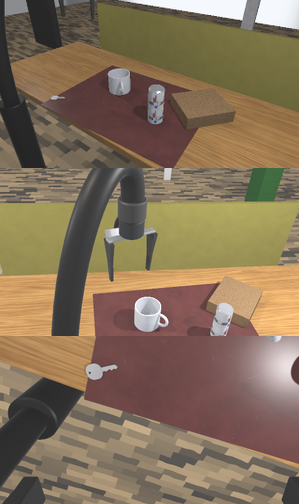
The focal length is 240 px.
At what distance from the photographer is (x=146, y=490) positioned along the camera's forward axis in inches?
57.04

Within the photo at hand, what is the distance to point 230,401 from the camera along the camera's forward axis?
417 mm

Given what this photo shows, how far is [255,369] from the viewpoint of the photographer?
0.385 m

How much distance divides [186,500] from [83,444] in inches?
27.96

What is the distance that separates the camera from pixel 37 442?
4.276 ft

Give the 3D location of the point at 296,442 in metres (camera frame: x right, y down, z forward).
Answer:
(0.283, 0.044, 0.453)

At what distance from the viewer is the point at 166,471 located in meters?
1.357

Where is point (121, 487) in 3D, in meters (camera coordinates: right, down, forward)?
(-0.167, 0.405, 1.444)

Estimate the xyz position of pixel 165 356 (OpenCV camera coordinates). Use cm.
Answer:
(2.5, -10.2, 38.4)

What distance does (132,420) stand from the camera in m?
1.196

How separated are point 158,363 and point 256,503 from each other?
4.546ft

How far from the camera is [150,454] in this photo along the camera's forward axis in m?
1.301

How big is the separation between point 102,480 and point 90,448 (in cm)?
23.5

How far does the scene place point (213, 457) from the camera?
50.79 inches

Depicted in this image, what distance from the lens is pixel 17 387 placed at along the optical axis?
1.140m
